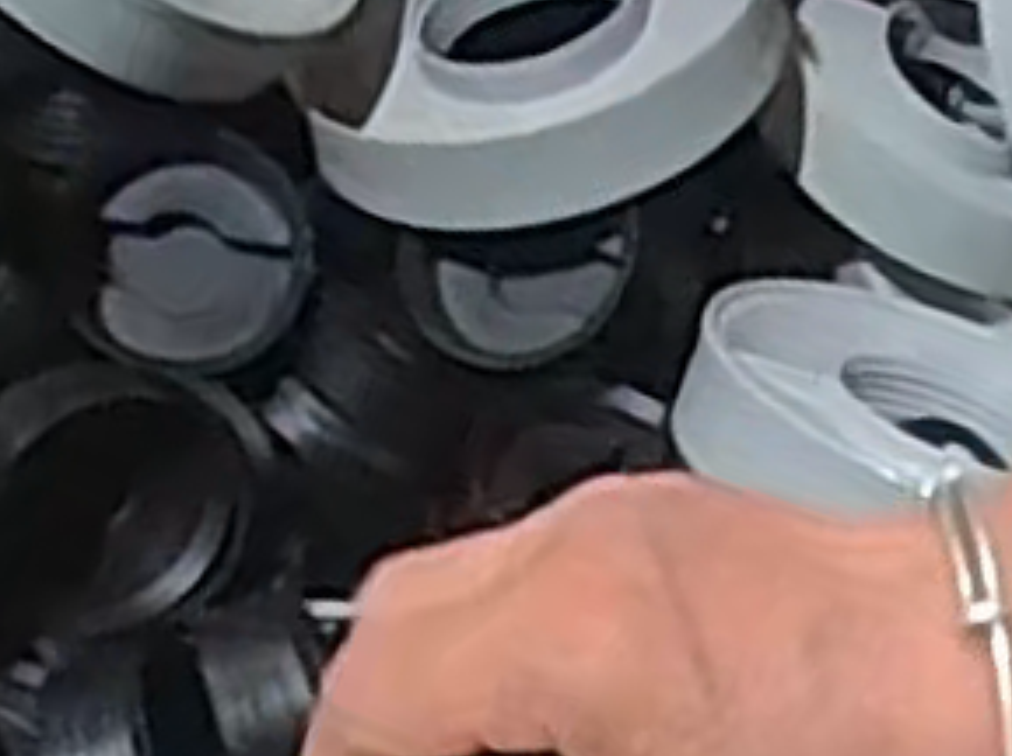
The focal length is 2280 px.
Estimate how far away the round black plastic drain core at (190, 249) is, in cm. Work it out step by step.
Opposite edges: (223, 148), (222, 379)
Actual size ≈ 7.0 cm
Apparent size = √((223 - 222)² + (379 - 148)²) = 231 px
Depth = focal length · actual size / apparent size = 2280 · 7.0 / 231 = 69.1 cm
